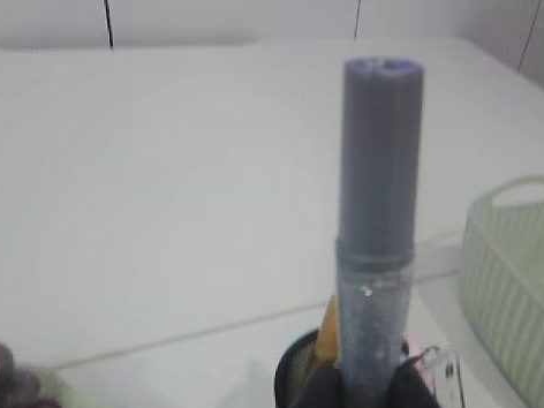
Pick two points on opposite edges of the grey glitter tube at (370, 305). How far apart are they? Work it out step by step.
Actual size ≈ 1.3 cm
Edge pixels: (338, 304), (407, 307)
Apparent size = √((407 - 338)² + (307 - 304)²) = 69 px
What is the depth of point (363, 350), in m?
0.104
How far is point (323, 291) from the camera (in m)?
0.484
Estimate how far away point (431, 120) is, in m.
0.782
